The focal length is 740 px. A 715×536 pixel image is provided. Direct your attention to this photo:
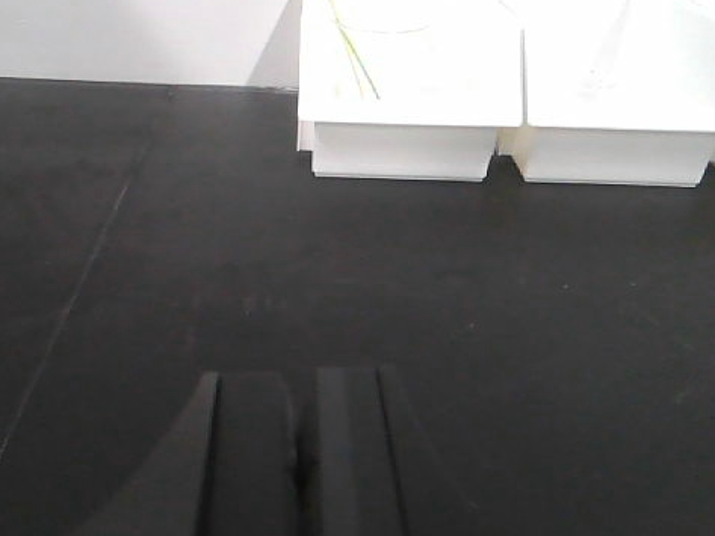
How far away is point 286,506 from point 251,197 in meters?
0.451

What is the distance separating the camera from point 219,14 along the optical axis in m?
0.692

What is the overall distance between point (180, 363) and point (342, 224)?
0.169m

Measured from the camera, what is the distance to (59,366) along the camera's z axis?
14.25 inches

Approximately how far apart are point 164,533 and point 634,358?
365 millimetres

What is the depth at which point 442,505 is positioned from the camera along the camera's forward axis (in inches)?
3.29

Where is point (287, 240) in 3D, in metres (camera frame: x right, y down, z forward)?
(-0.045, -0.017, 0.478)

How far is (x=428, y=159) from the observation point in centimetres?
55.1

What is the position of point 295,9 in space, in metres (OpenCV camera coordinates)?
(-0.058, -0.242, 0.690)

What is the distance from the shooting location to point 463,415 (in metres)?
0.356

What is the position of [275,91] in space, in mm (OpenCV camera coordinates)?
(-79, -171, 714)

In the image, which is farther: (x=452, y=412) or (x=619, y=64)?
(x=619, y=64)

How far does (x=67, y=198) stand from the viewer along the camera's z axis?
0.506 meters

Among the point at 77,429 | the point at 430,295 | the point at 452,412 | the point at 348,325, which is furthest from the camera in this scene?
the point at 430,295

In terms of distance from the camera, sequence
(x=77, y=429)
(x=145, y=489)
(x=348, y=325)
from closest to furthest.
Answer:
(x=145, y=489)
(x=77, y=429)
(x=348, y=325)

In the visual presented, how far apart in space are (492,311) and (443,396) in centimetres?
8.0

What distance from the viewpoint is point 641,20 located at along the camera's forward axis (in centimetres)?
68.0

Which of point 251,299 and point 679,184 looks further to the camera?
point 679,184

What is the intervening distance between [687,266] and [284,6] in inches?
16.47

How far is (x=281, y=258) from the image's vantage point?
458mm

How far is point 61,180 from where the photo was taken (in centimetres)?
53.0

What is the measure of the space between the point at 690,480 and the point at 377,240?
0.223m

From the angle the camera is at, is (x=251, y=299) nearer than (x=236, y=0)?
Yes
